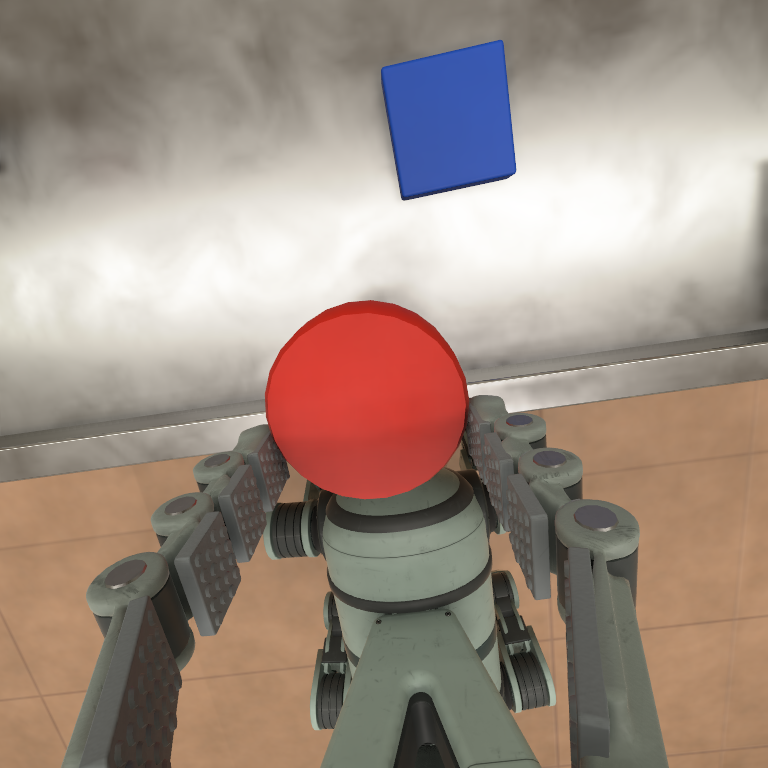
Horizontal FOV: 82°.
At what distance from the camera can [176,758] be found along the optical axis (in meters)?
1.641

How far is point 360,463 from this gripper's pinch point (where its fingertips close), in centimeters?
0.7

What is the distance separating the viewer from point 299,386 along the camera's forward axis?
0.475 feet

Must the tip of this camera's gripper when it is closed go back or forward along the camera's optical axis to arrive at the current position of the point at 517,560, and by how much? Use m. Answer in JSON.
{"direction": "back", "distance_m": 0.042}

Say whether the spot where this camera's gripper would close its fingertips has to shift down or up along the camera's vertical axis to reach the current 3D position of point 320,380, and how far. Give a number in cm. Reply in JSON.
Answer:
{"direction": "up", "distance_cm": 2.6}

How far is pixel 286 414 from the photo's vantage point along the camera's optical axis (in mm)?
148

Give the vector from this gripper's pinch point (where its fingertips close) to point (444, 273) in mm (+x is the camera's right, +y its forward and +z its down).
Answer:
(43, 135, -96)

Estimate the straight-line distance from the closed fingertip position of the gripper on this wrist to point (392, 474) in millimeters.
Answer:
11

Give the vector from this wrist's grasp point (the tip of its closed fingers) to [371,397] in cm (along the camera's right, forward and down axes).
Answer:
(0.0, -0.2, -2.1)

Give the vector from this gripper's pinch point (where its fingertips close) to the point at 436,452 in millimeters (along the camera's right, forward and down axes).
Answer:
(22, 4, -2)

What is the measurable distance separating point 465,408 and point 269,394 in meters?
0.065

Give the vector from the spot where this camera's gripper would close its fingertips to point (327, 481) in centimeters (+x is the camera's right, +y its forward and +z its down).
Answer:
(-1.6, 0.8, 0.9)

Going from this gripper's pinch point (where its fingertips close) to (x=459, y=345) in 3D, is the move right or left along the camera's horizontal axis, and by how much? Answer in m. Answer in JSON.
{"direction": "right", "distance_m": 0.055}

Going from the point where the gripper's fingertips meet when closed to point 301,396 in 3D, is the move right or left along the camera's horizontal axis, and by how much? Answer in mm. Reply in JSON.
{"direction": "left", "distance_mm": 24}

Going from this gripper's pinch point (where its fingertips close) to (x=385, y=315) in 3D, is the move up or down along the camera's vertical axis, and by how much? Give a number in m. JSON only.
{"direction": "up", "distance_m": 0.047}

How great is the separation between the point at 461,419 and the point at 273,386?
0.209ft

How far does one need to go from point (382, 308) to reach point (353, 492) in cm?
6.6

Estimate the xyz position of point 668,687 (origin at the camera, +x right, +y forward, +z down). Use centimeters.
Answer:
(99.1, 152.8, 105.7)

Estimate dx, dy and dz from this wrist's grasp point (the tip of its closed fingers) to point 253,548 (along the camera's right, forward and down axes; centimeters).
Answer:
(-3.4, -2.2, 2.2)

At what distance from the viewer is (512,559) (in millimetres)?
1383
